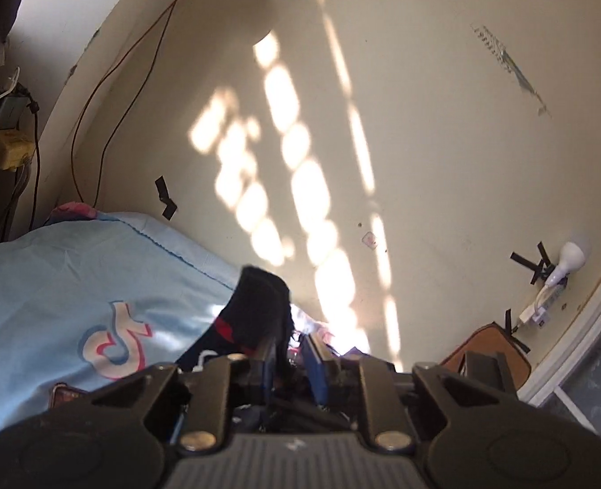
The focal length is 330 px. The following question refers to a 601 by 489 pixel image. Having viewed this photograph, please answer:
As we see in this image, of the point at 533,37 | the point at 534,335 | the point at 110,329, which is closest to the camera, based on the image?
the point at 110,329

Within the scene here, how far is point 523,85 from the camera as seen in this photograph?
0.534 meters

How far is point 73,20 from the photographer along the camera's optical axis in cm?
30.9

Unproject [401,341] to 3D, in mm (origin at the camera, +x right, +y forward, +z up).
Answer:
(227, 699, -214)

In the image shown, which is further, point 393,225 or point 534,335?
point 534,335

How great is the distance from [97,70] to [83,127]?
11.3 cm

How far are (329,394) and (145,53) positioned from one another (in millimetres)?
603

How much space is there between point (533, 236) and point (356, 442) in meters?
0.805

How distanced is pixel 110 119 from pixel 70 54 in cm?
17.3

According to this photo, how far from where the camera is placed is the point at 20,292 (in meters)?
0.224

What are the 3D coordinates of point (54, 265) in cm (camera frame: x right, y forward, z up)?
(-26.4, 28.4, -1.8)

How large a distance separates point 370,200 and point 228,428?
565 millimetres

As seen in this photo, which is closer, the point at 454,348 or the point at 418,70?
the point at 418,70

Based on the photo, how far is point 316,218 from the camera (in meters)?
0.597

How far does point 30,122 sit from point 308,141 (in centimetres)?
45.4

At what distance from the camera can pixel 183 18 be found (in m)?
0.456

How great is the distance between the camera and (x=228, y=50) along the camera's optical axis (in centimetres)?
48.8

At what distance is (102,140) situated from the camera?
0.500 m

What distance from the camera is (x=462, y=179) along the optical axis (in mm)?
594

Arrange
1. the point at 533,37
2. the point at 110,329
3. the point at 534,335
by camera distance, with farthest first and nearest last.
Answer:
the point at 534,335
the point at 533,37
the point at 110,329

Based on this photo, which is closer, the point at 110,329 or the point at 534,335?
the point at 110,329

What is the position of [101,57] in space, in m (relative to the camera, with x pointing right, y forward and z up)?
(-0.303, 0.382, 0.294)

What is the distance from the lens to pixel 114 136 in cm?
50.9
